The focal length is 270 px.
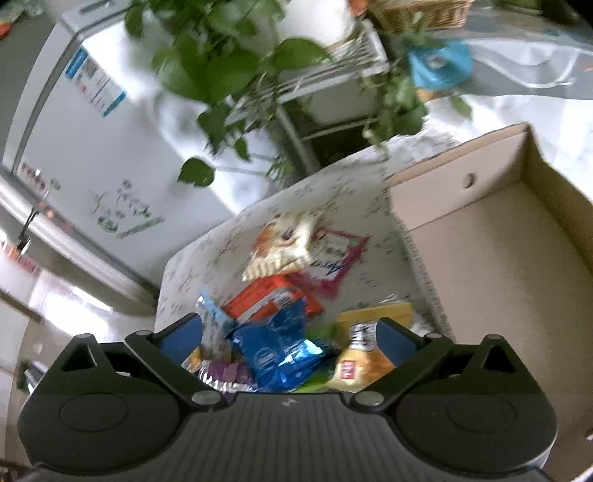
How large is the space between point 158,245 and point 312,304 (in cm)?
45.4

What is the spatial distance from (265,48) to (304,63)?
5.6cm

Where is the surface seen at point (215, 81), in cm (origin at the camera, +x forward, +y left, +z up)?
(23.5, 7.4, 17.5)

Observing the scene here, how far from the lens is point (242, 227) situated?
45.4 cm

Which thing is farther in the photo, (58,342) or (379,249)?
(58,342)

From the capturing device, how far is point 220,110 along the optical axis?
327 mm

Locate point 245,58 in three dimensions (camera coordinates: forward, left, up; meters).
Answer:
(0.240, 0.045, 0.209)

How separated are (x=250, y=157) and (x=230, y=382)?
0.41 meters

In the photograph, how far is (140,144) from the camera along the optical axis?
347 millimetres

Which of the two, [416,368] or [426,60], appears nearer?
[416,368]

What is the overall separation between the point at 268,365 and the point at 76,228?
713mm

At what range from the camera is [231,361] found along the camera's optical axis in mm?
299

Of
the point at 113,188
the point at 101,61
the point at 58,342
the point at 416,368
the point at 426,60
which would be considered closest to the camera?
the point at 416,368

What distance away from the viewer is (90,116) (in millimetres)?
298

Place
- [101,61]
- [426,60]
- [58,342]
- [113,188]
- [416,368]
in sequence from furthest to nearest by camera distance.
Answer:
[58,342] > [113,188] > [426,60] > [101,61] > [416,368]

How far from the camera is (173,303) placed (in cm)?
42.3

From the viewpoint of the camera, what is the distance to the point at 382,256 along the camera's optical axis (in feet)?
0.97

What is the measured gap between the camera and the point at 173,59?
21.3cm

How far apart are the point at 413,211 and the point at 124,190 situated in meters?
0.47

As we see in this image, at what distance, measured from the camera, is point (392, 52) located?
30.8 centimetres

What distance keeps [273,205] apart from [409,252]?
10.68 inches

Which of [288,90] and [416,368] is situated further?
[288,90]

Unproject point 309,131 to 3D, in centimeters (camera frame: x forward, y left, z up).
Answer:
(61.2, -5.2, 28.9)
